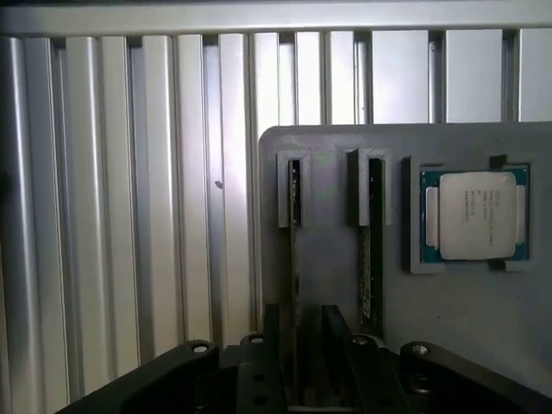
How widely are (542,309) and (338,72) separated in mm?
166

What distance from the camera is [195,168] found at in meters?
0.186

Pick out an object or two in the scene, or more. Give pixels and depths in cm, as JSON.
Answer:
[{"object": "thin green ram stick", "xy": [295, 260], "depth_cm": 16.0}]

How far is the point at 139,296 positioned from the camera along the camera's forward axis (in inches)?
7.47

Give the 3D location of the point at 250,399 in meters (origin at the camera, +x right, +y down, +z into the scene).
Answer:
(-0.006, 0.042, 0.076)

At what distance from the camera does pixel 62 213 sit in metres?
0.186

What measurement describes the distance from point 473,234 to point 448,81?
0.083m

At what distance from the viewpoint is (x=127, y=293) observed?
7.41 inches

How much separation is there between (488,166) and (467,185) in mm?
24

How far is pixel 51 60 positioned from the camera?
18.0 cm

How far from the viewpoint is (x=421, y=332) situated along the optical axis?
0.178 meters

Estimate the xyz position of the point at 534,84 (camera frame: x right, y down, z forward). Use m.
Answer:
(0.140, -0.068, 0.181)

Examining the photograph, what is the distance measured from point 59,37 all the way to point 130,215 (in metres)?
0.103

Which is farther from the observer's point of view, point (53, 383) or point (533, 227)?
point (53, 383)

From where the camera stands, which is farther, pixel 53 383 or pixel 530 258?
pixel 53 383

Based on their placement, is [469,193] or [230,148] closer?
[469,193]

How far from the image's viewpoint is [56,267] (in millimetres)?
187

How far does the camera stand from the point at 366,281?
6.52 inches
